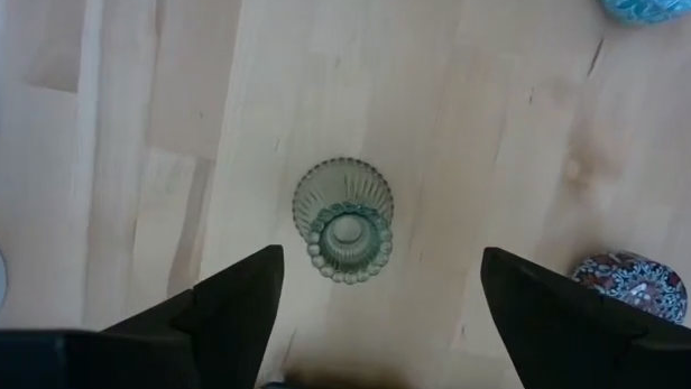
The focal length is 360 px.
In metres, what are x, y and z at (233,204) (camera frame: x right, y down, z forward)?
(-0.076, 0.007, 0.247)

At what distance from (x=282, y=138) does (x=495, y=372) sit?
0.234 meters

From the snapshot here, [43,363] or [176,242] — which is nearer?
[43,363]

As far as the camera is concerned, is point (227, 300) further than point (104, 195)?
No

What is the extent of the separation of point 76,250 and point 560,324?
0.940 feet

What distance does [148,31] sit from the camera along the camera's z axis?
231 millimetres

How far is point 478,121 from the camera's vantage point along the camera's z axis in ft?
0.811

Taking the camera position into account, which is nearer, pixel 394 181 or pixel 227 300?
pixel 227 300

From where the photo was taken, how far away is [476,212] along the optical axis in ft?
0.837

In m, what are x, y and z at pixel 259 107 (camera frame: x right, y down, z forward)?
(-0.056, -0.058, 0.240)

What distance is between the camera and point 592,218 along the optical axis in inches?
10.21

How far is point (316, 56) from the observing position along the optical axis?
0.778 feet

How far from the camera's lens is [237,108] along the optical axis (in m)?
0.239

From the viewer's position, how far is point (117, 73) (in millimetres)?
233

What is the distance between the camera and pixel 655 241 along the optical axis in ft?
0.866

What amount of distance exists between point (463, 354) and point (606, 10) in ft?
0.851

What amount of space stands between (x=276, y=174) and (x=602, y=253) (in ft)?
0.781

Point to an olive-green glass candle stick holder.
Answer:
(344, 221)
